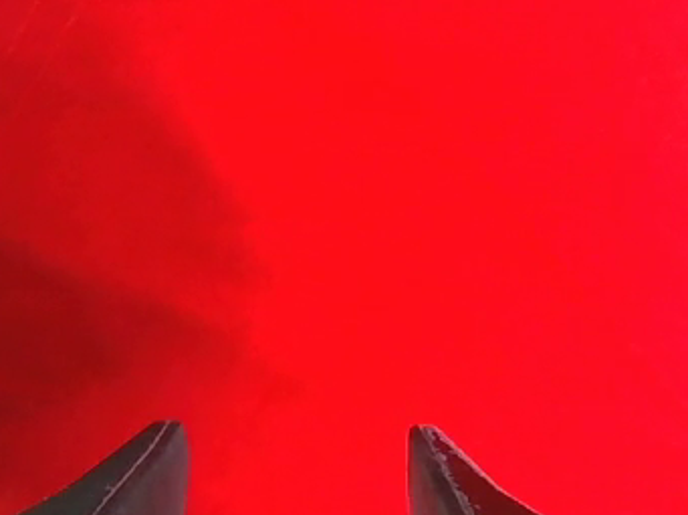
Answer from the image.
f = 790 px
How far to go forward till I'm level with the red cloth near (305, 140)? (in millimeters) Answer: 68 millimeters forward.
